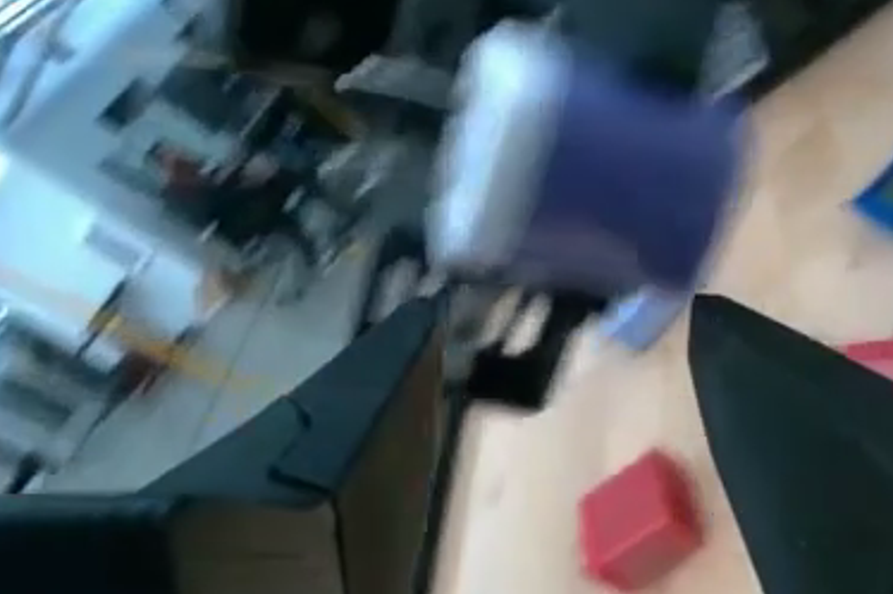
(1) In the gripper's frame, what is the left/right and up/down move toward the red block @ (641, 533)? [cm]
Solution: 5.9 to the right; 22.0 down
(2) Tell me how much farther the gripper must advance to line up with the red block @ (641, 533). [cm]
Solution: 18.7
